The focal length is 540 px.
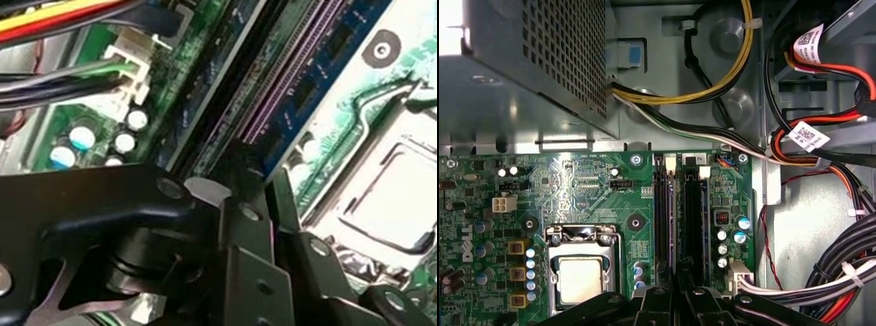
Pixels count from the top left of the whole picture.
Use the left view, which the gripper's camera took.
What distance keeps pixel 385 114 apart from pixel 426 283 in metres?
0.076

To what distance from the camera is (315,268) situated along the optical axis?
120mm

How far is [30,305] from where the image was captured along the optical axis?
0.238ft

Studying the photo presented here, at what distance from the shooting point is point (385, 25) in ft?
0.537

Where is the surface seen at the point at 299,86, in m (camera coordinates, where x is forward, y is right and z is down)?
(0.164, 0.024, -0.023)

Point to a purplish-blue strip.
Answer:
[313, 57]

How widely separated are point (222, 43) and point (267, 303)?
83mm

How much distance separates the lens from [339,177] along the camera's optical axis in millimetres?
183

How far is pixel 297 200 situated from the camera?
19.0 cm

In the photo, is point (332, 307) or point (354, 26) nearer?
point (332, 307)

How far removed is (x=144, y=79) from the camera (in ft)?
0.494

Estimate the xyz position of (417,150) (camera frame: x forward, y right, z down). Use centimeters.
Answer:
(17.8, 6.5, -0.4)

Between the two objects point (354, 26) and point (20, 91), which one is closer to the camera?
point (20, 91)

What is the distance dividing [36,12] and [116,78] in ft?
0.106

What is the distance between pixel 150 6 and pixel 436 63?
0.093m

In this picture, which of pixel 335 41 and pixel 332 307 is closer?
pixel 332 307

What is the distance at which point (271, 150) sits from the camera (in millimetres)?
163

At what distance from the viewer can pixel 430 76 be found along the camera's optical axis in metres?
0.172
